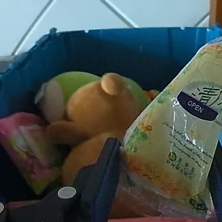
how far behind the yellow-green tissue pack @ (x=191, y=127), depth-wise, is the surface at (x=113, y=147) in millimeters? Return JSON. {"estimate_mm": 21}
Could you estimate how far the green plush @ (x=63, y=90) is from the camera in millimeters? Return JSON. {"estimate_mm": 354}
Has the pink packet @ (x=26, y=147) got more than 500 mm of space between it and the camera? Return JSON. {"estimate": false}
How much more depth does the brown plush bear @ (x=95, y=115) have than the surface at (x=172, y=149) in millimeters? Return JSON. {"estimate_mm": 175}
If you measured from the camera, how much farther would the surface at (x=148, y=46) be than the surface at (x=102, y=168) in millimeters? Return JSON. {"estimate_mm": 467}
